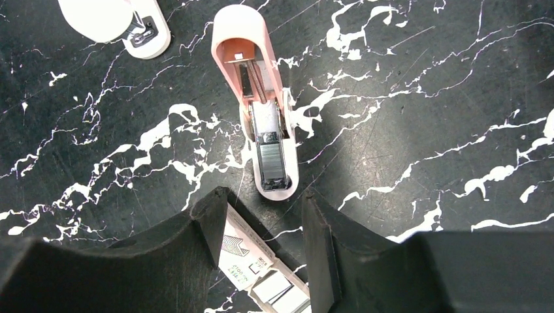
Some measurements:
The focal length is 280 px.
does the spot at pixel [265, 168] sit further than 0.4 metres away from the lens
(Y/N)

N.

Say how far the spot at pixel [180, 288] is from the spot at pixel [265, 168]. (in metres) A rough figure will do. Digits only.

0.10

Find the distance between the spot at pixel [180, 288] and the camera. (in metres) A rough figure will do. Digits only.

0.08

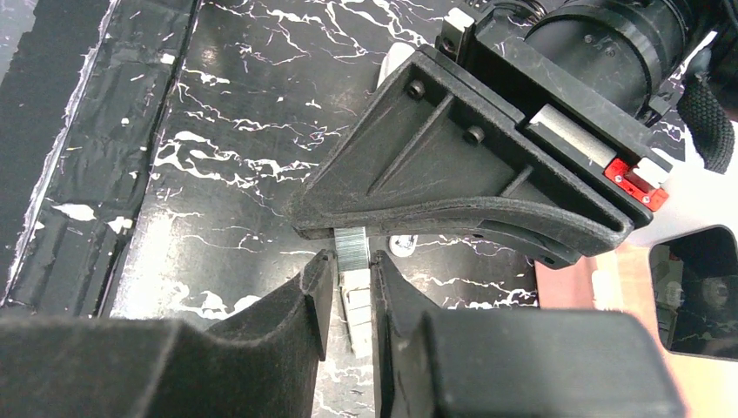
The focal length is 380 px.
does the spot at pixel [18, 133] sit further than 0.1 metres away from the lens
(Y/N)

Y.

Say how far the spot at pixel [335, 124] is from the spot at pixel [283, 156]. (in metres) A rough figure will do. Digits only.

0.07

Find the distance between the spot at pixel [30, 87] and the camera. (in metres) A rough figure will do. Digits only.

0.32

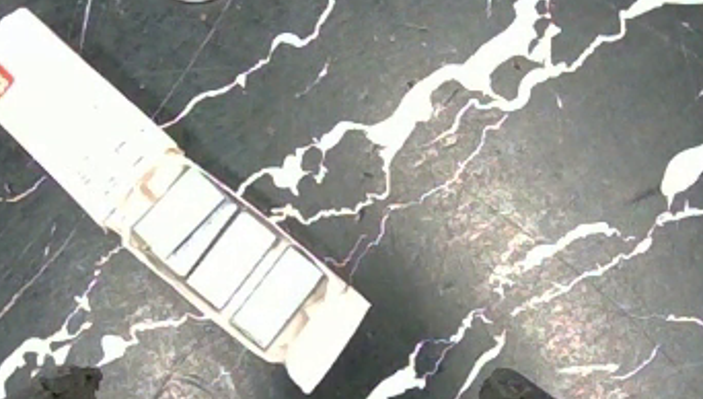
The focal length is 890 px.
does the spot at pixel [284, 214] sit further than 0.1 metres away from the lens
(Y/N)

Y.

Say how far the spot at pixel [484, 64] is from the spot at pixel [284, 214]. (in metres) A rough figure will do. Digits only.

0.07

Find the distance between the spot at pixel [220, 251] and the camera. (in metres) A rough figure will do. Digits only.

0.24

